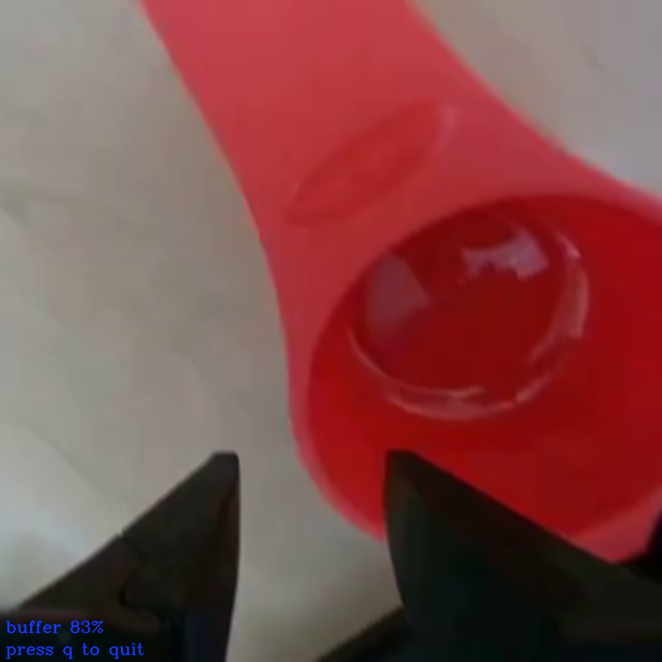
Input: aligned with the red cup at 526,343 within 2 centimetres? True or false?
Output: false
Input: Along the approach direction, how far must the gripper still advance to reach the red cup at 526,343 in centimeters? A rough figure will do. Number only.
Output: 4
